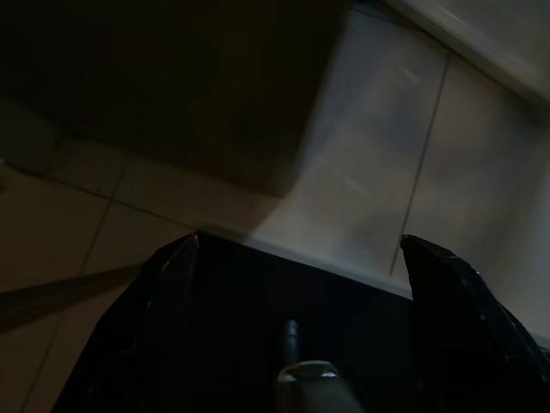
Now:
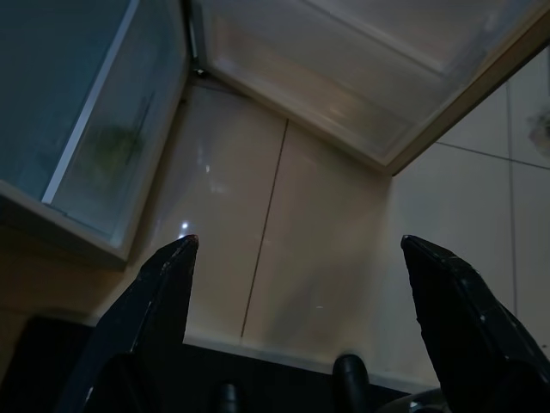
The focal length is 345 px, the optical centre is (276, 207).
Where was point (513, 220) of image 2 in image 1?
out of view
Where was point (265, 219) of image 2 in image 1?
[420, 160]
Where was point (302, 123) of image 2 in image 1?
[466, 61]
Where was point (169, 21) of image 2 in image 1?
out of view
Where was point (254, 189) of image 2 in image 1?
[410, 128]
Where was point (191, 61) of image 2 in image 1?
out of view
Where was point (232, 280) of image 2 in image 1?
[385, 217]
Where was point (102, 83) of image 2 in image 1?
out of view
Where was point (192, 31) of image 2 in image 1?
out of view
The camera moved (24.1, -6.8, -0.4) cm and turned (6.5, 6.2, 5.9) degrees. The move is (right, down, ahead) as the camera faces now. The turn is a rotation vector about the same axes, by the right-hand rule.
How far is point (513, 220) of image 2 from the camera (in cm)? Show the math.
Match in image 1: out of view, so can't triangulate
Depth by eye ≈ 85.0 cm
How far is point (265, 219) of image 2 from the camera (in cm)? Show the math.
Match in image 1: (420, 160)
Lens distortion: small
With the camera's turn undone = (420, 160) rotated by (-6.5, -6.2, -5.9) degrees = (373, 188)
Shift in x = 373 - 265 = 108 px
Pixels from centre = 373 - 276 = 97 px
Depth = (focal length × move right - pixels from centre × move ahead) / shift = (345 × 24.1 - 97 × (-0.4)) / 108 = (8314.5 - (-38.8)) / 108 = 8353.3 / 108 = 77.3 cm
